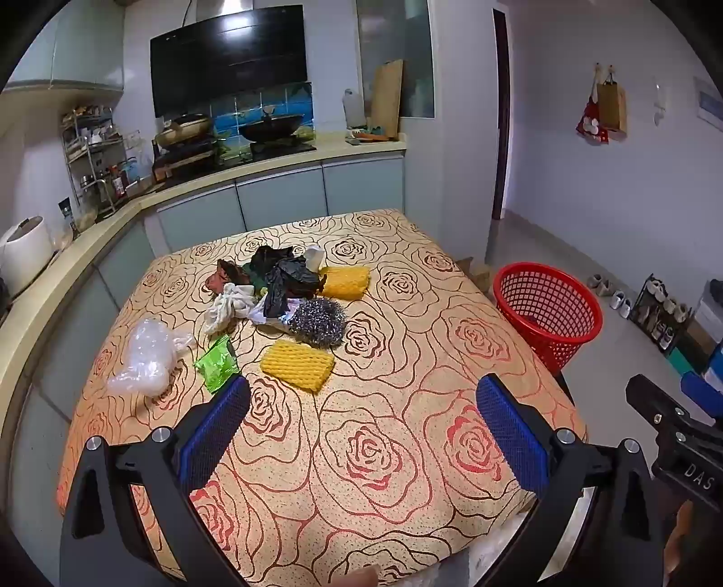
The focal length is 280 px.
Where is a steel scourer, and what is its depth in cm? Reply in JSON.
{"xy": [316, 323], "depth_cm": 31.7}
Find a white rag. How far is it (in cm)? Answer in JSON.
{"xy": [228, 307], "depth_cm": 34.5}
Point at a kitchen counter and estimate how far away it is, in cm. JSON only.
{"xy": [280, 162], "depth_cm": 98.6}
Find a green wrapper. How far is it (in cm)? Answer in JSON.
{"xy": [217, 364], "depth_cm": 28.6}
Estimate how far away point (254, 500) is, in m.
0.183
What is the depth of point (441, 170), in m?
0.952
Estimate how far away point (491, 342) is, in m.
0.313
